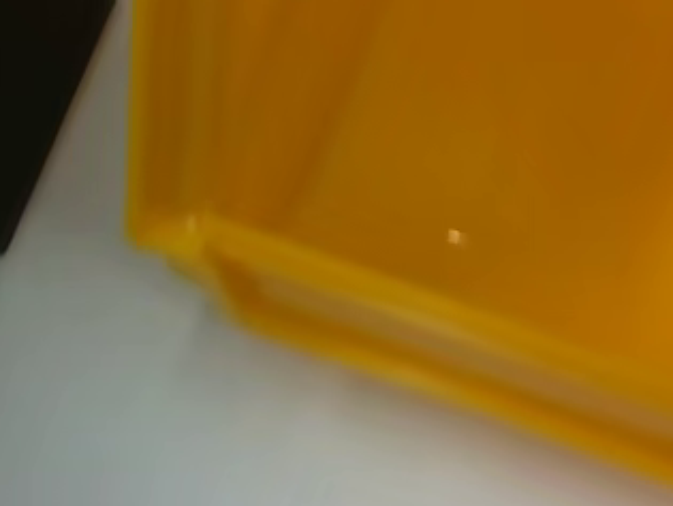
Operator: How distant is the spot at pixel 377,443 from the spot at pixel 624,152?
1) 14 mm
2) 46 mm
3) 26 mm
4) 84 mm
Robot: 4
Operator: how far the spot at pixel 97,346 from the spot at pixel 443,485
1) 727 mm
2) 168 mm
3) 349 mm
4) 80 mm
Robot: 4
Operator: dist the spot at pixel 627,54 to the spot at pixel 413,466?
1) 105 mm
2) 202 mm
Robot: 1
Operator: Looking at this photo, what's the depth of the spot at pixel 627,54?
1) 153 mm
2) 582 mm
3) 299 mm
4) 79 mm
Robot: 3
